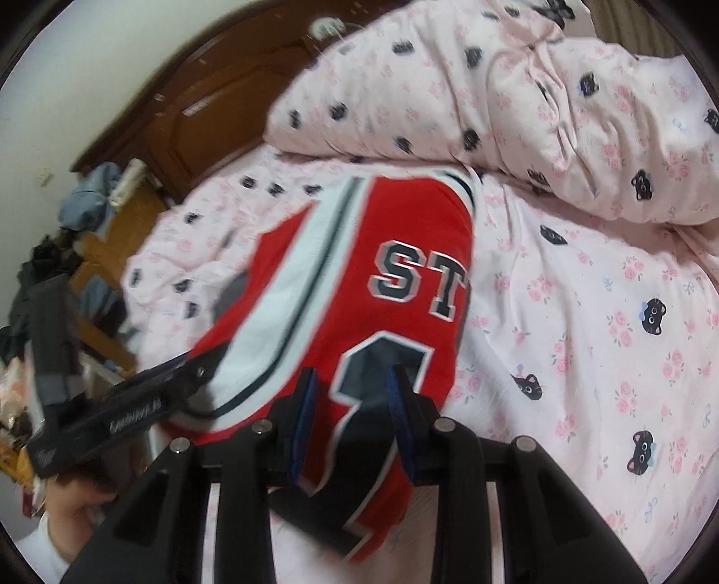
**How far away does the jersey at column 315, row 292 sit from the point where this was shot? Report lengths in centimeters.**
14.9cm

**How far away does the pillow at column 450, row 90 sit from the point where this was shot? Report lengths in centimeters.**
24.4cm

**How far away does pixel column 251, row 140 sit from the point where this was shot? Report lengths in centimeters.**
82.6cm

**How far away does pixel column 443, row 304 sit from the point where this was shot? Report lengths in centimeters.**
13.8cm

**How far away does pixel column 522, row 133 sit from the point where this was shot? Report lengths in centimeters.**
20.2cm

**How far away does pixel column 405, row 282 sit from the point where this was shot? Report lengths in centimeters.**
14.2cm

